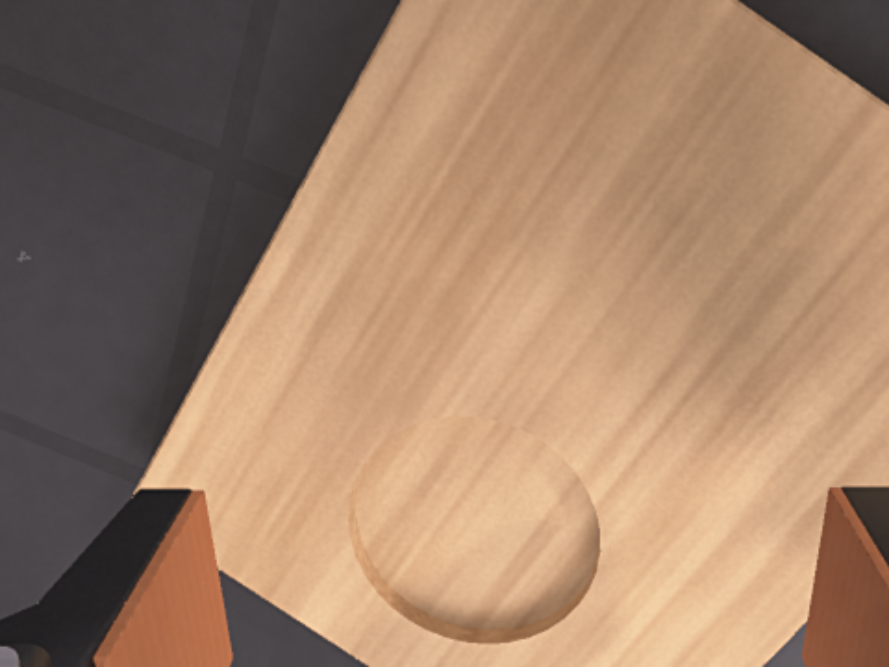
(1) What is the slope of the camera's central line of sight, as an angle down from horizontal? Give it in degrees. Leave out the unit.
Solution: 67
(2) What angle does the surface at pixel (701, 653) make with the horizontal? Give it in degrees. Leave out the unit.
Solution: 0
